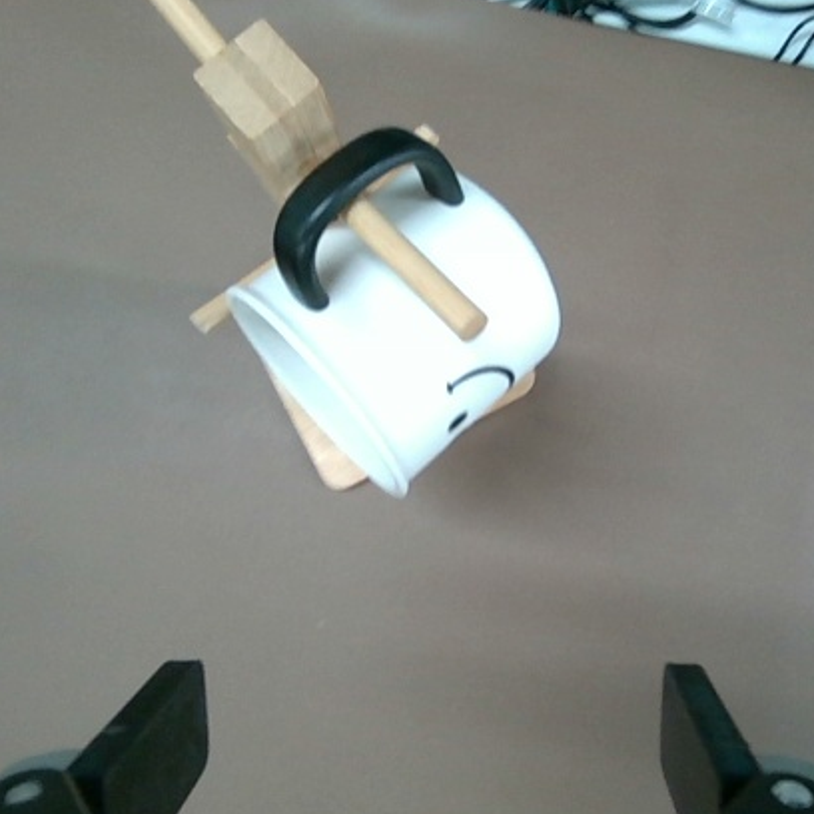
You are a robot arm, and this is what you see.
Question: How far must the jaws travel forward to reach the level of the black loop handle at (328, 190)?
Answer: 6.3 cm

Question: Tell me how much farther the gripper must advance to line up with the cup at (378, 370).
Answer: 8.5 cm

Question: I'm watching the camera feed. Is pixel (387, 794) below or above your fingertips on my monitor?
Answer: Below

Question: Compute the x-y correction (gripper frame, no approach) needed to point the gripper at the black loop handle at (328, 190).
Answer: Left by 3.3 cm and up by 12.0 cm

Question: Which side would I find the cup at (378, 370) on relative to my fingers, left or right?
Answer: Left

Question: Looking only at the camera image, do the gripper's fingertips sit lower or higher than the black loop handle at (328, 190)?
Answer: Lower

